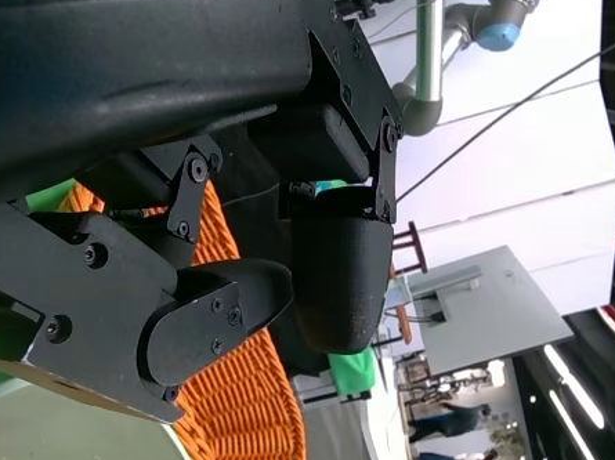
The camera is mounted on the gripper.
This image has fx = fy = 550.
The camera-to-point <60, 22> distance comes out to 0.07 m.
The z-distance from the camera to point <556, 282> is 2.25 m.
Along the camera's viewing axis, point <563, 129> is 1.95 m out.
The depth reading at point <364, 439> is 1.15 m.
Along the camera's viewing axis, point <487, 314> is 1.42 m out.
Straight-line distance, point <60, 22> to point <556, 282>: 2.45 m.
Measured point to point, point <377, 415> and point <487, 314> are 0.41 m apart.
